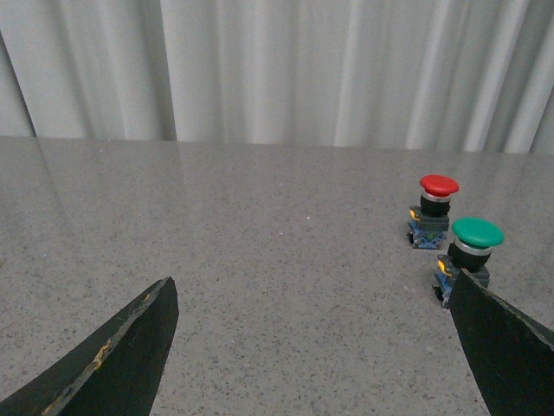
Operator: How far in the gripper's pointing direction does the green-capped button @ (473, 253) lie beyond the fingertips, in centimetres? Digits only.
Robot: 14.4
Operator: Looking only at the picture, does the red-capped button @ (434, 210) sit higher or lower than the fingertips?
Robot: Higher.
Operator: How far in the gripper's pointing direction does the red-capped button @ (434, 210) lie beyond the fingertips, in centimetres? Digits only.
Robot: 23.7
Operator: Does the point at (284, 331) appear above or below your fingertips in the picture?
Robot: Below.
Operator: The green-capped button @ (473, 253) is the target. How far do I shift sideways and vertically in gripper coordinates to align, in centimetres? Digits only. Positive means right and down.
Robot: (14.9, 9.6)
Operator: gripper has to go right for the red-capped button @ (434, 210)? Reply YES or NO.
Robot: YES.
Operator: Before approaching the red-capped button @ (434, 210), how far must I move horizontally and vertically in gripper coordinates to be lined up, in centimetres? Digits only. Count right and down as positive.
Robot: (15.7, 10.9)
